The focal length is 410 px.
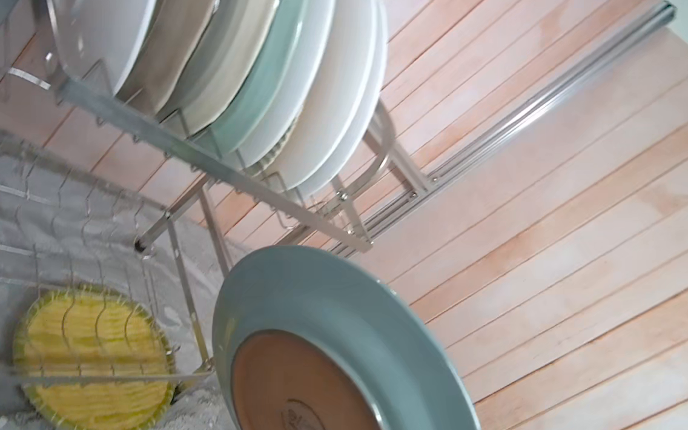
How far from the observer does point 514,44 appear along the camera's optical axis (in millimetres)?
819

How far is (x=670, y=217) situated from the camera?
0.74 m

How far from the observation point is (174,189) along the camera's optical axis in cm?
75.6

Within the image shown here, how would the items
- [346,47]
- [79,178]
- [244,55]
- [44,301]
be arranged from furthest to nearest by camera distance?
1. [79,178]
2. [44,301]
3. [346,47]
4. [244,55]

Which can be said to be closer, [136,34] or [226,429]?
[136,34]

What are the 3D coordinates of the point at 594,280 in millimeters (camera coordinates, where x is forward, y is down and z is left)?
(762, 120, -478)

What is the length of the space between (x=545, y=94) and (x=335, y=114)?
77.1 cm

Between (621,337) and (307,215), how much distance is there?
687mm

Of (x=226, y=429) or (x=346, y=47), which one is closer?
(x=346, y=47)

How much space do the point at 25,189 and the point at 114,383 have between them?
0.858 feet

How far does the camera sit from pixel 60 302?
449mm

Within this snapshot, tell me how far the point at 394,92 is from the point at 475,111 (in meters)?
0.21

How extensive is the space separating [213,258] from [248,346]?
53.5cm

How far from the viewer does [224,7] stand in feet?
0.74

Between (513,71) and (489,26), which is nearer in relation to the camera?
(489,26)

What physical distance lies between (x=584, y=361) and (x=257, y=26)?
2.538 feet

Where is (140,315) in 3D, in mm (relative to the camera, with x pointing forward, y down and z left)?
(520, 124, 264)

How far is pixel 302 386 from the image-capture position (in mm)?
242

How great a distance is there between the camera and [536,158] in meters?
0.90

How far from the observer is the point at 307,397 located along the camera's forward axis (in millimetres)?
242

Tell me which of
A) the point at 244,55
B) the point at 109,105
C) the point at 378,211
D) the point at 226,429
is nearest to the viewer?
the point at 109,105

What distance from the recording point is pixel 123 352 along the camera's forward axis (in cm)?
47.8

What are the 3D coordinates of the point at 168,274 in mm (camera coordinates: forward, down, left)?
(645, 92, 279)
